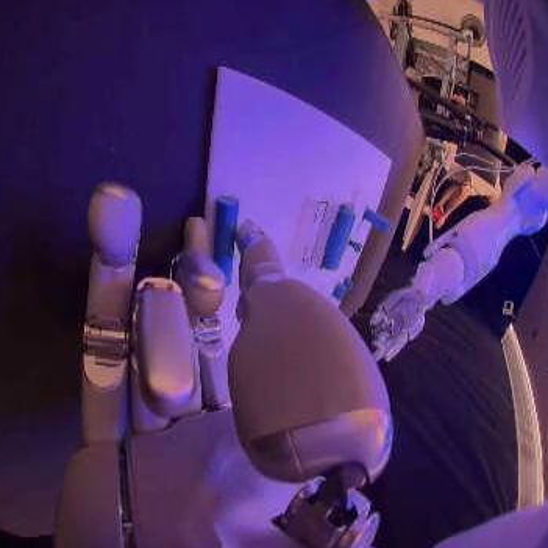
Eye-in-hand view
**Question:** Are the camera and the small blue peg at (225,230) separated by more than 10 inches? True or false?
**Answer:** False.

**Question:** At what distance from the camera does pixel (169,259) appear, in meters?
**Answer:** 0.123 meters.

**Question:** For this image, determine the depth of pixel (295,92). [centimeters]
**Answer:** 14.0 centimeters.

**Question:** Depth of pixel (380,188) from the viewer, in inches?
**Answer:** 14.5 inches.

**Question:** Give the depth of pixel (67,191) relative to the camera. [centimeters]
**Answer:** 6.3 centimeters.

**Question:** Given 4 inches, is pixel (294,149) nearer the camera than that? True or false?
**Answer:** False.

